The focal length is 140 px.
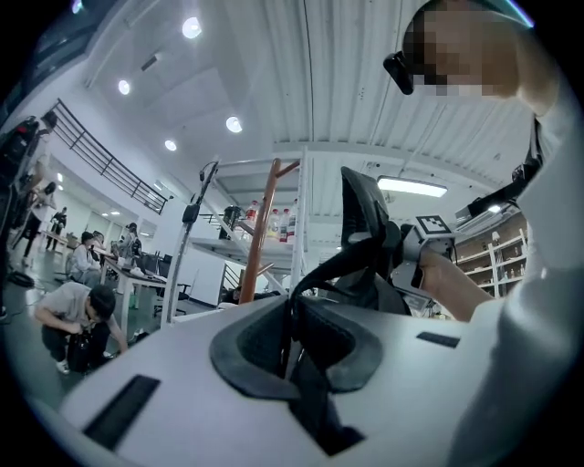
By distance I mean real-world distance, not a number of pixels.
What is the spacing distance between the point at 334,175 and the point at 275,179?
1859mm

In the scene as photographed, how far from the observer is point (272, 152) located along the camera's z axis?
1.495 m

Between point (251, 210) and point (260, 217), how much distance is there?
1.035ft

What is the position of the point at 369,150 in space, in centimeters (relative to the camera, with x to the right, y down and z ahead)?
(91.8, -96.3, 136.6)

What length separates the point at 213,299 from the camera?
330.9cm

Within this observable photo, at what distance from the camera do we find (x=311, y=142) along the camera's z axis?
4.850 feet

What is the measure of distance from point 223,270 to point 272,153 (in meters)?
3.371

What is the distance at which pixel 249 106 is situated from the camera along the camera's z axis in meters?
0.939

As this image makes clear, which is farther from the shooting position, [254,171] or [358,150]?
[358,150]

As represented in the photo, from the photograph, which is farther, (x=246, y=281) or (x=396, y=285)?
(x=246, y=281)

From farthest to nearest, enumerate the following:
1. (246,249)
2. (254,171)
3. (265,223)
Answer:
(254,171)
(246,249)
(265,223)

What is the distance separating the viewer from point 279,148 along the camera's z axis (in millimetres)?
1508

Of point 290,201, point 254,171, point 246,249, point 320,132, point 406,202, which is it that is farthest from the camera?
point 406,202

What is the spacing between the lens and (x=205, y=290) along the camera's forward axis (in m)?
3.394

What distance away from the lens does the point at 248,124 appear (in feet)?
3.674

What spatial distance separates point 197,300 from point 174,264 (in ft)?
12.935

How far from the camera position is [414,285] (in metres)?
0.145

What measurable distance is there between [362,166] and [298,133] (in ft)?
3.307

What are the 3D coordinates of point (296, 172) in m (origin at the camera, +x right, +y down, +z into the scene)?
(0.025, -0.317, 0.701)

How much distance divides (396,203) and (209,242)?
3.197m

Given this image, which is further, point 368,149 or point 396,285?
point 368,149

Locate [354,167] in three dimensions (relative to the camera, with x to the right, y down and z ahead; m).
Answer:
(0.909, -0.936, 1.778)

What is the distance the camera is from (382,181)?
148.1 cm
